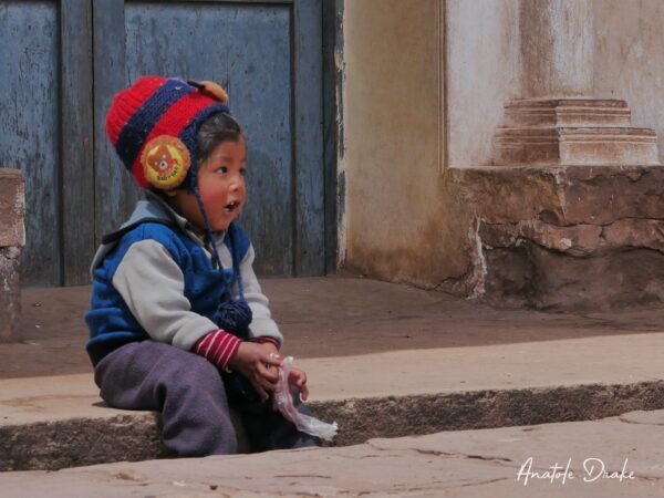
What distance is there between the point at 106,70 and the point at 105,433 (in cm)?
490

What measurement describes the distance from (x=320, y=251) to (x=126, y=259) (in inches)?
213

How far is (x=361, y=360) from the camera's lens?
7.73 meters

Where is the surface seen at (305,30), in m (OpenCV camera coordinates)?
(-0.12, -1.01, 11.20)

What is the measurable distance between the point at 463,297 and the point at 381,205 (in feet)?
2.63

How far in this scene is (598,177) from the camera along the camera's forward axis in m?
10.0

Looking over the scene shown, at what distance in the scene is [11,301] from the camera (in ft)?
27.3

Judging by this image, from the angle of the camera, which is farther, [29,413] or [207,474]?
[29,413]

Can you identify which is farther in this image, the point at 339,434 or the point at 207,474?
the point at 339,434

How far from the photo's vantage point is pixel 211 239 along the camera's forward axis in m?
6.18

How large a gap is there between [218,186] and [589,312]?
4267mm

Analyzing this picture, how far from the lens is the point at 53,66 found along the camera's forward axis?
1044 cm

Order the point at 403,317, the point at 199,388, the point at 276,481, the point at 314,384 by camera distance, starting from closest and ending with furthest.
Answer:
the point at 276,481 < the point at 199,388 < the point at 314,384 < the point at 403,317

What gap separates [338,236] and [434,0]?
4.48 feet

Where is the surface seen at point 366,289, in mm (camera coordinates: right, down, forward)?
(156, 181, 10792)

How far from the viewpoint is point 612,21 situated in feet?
36.9

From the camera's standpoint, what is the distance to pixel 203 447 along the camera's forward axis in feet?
18.6

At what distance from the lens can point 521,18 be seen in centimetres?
1080

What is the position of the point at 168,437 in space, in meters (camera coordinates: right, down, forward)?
(-0.39, 0.46, 5.83)

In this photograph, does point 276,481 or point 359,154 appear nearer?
point 276,481

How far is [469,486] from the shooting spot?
4.72 meters

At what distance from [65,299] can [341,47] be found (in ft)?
7.00

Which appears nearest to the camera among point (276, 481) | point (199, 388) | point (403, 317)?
point (276, 481)
